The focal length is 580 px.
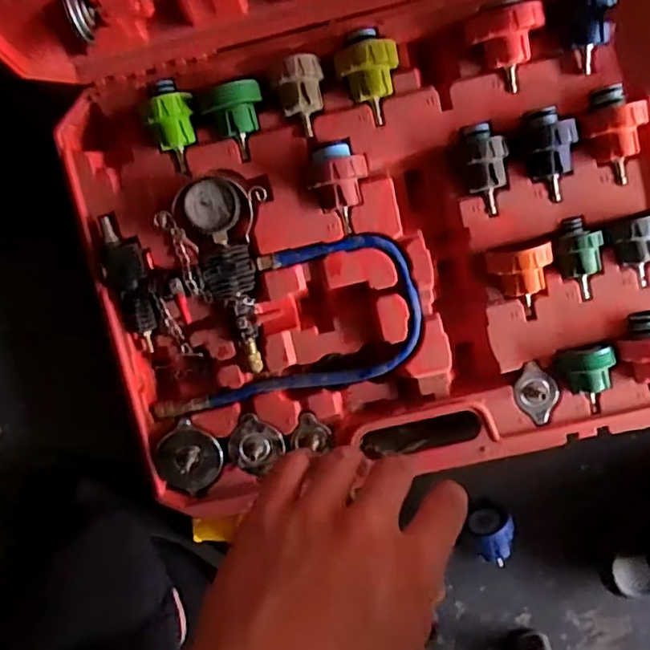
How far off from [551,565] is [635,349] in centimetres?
26.5

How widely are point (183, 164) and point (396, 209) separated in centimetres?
21.7

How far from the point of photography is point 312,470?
261 mm

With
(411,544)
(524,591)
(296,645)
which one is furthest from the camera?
(524,591)

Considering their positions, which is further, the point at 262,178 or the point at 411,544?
the point at 262,178

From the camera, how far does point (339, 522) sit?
224mm

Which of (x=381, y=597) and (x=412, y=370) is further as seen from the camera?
(x=412, y=370)

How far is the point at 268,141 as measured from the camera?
1.872 ft

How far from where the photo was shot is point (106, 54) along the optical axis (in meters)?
0.55

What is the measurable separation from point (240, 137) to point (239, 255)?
115 mm

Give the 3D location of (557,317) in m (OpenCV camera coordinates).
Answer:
(0.231, -0.008, 0.578)

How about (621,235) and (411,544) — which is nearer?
(411,544)

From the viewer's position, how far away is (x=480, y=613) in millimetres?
668

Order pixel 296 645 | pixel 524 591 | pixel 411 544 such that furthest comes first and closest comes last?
pixel 524 591
pixel 411 544
pixel 296 645

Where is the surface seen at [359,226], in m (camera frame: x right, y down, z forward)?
(0.034, -0.098, 0.578)

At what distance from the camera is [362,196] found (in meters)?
0.57

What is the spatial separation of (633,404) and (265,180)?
433 millimetres

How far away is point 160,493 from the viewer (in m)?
0.61

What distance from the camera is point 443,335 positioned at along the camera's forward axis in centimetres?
59.0

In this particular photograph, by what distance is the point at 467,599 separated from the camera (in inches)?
26.32

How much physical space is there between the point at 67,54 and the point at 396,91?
31.0 cm

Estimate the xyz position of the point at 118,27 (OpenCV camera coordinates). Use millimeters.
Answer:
(-187, -270, 527)

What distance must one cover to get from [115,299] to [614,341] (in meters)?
0.50
